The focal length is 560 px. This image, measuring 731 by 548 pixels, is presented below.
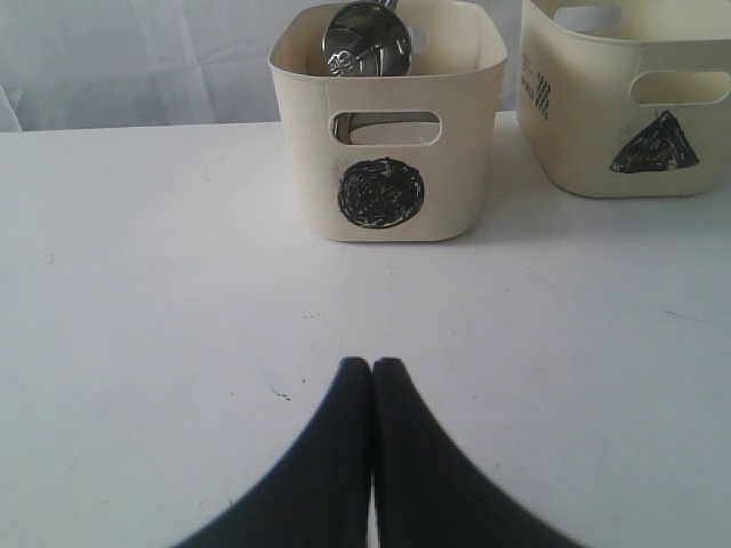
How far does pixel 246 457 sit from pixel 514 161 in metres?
0.409

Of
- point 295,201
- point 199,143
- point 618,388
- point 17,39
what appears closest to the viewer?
point 618,388

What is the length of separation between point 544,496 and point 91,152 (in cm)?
59.5

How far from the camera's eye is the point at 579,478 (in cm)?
28.7

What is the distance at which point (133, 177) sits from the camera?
1.951ft

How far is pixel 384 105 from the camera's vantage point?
38.5 centimetres

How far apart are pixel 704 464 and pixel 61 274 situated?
45.8cm

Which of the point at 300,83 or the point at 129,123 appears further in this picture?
the point at 129,123

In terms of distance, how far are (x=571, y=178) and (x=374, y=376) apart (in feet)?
1.481

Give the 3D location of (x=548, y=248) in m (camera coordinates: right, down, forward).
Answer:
(0.150, 0.000, 0.456)

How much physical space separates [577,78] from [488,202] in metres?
0.127

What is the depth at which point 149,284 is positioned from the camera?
439 mm

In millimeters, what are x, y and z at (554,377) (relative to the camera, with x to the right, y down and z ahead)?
(116, 78, 343)

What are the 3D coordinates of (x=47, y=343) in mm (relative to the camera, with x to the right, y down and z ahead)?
(-216, 64, 388)

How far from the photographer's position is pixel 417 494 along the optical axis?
70mm

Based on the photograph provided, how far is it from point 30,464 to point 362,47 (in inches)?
14.97

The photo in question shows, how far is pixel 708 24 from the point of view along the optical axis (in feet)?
1.755

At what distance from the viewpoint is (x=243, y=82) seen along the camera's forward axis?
2.457 feet

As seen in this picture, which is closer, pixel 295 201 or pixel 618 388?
pixel 618 388

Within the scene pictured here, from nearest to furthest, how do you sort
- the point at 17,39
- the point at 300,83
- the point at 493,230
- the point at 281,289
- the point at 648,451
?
the point at 648,451, the point at 300,83, the point at 281,289, the point at 493,230, the point at 17,39

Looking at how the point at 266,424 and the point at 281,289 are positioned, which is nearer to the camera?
the point at 266,424

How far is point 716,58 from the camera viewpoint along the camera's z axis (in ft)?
1.365

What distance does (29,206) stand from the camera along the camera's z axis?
0.554 metres
